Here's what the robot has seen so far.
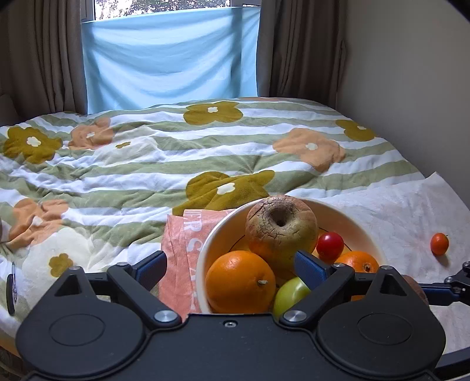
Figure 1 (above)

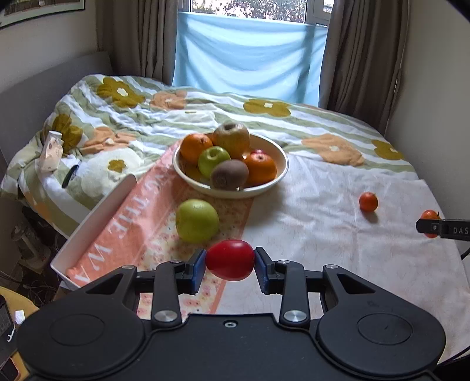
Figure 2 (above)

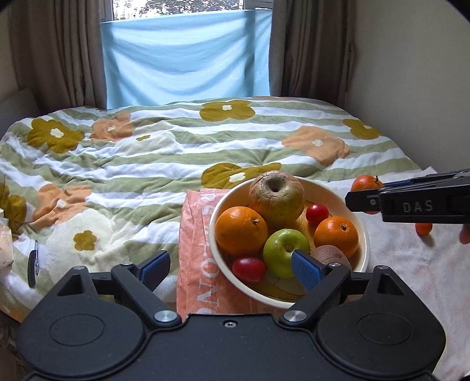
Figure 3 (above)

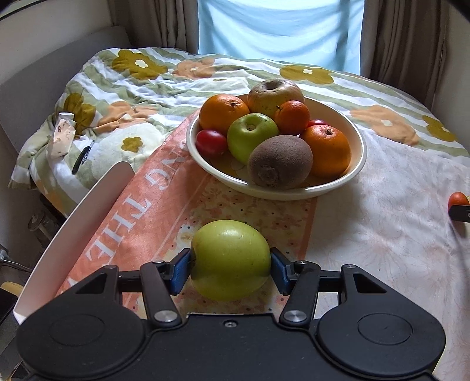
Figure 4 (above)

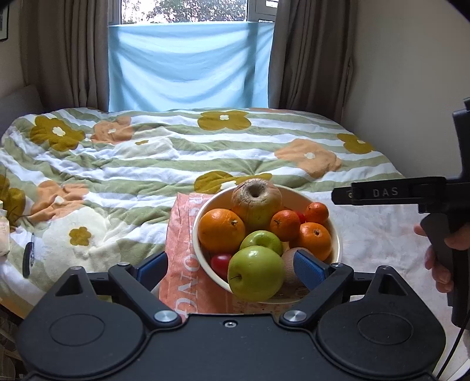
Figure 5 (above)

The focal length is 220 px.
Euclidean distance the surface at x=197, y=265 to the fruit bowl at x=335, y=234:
0.191 m.
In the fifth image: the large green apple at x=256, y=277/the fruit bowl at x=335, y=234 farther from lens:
The fruit bowl.
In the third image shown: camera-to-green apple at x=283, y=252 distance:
0.209 m.
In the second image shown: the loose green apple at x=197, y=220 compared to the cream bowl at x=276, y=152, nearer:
The loose green apple.
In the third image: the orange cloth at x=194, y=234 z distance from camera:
0.274 m.
